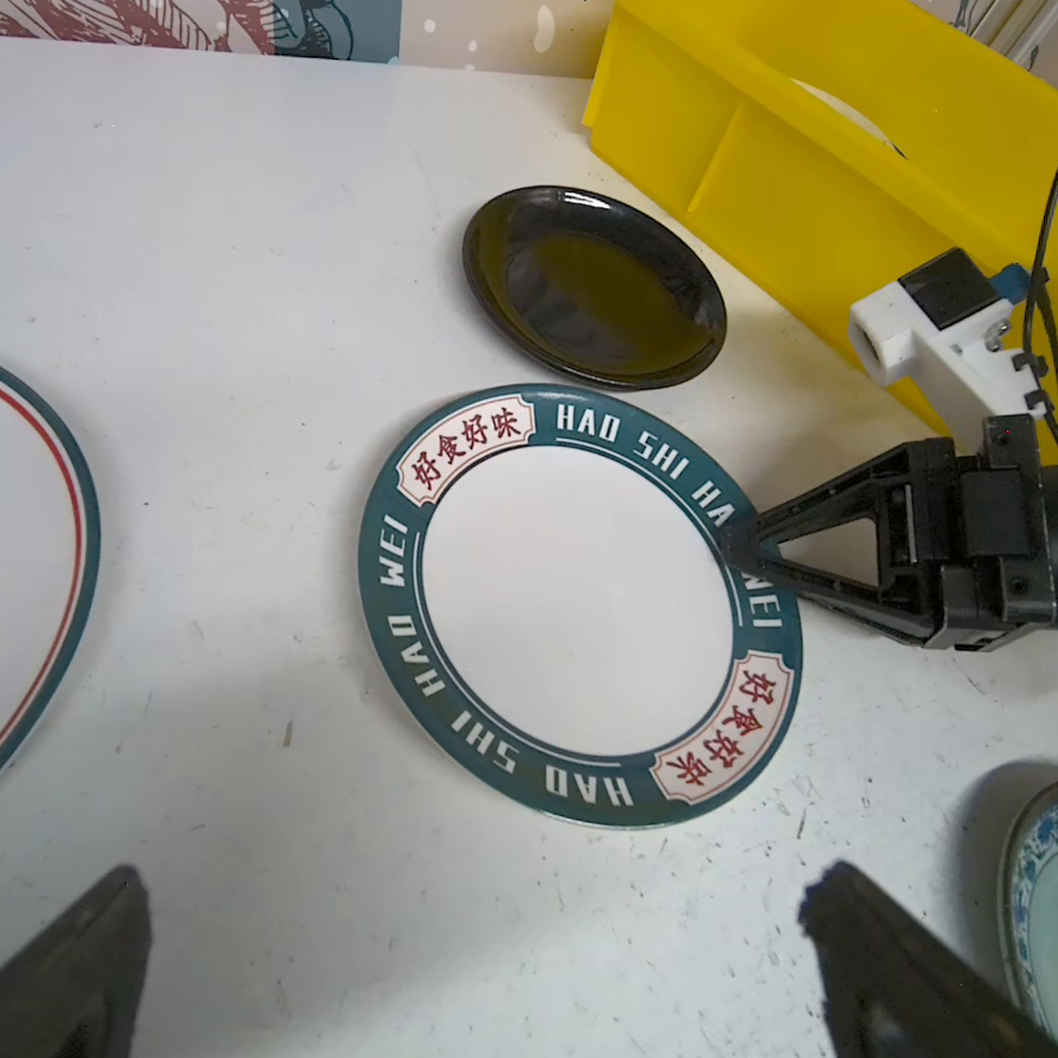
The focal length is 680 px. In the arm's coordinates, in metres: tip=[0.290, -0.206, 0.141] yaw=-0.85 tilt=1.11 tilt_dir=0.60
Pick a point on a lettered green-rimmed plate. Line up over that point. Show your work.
Lettered green-rimmed plate: pixel (592, 661)
Where the gripper would land: (369, 973)
Error right in the image ≈ 0.079 m
Error up in the image ≈ 0.097 m
Image right, in the arm's axes = (cos(yaw), sin(yaw)) = (cos(-0.85), sin(-0.85)) = (0.660, -0.751)
Image up, in the arm's axes = (-sin(yaw), cos(yaw)) = (0.751, 0.660)
Move = error right * image right + error up * image up = 0.079 * (0.660, -0.751) + 0.097 * (0.751, 0.660) = (0.125, 0.005) m
Goal = tip + move = (0.290, -0.206) + (0.125, 0.005) = (0.415, -0.201) m
Distance to move = sqrt(0.125^2 + 0.005^2) = 0.125 m
Lined up before the move (within 0.02 m)? 0.125 >= 0.02, so no
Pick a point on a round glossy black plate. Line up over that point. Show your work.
Round glossy black plate: pixel (592, 285)
Where the gripper would land: (369, 973)
Error right in the image ≈ 0.099 m
Error up in the image ≈ 0.307 m
Image right, in the arm's axes = (cos(yaw), sin(yaw)) = (cos(-0.85), sin(-0.85)) = (0.660, -0.751)
Image up, in the arm's axes = (-sin(yaw), cos(yaw)) = (0.751, 0.660)
Move = error right * image right + error up * image up = 0.099 * (0.660, -0.751) + 0.307 * (0.751, 0.660) = (0.296, 0.128) m
Goal = tip + move = (0.290, -0.206) + (0.296, 0.128) = (0.586, -0.078) m
Distance to move = sqrt(0.296^2 + 0.128^2) = 0.322 m
Lined up before the move (within 0.02 m)? 0.322 >= 0.02, so no
